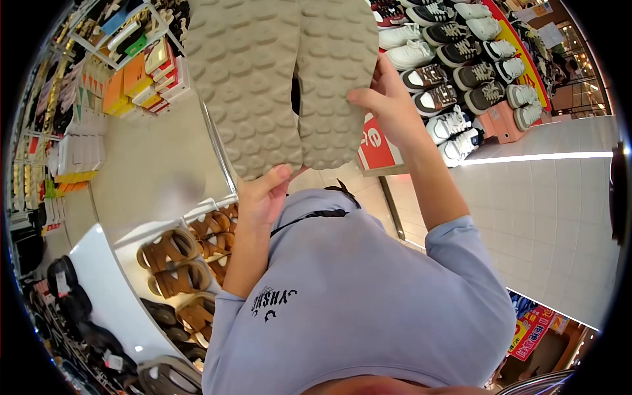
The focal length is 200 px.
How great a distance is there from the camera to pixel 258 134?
0.684 feet

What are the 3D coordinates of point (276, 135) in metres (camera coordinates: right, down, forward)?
(-0.045, -0.065, 0.215)

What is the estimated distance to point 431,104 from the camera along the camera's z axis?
0.62 meters

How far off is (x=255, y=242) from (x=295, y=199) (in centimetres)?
19.8

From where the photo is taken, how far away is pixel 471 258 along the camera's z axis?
0.20 meters

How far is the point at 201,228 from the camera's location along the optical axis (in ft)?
2.56

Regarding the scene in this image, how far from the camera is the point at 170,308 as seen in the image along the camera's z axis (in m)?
0.51

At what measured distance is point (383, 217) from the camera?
5.417 feet

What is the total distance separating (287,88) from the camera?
0.18 m

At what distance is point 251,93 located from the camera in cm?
17.1

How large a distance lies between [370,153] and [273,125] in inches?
41.97

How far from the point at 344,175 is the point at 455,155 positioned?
0.93 m

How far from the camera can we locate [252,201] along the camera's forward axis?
0.26 meters

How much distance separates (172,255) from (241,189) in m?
0.42

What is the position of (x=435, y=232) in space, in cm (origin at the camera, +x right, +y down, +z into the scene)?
(19.8, 6.4, 29.4)

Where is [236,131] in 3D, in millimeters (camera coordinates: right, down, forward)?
(-86, -67, 198)
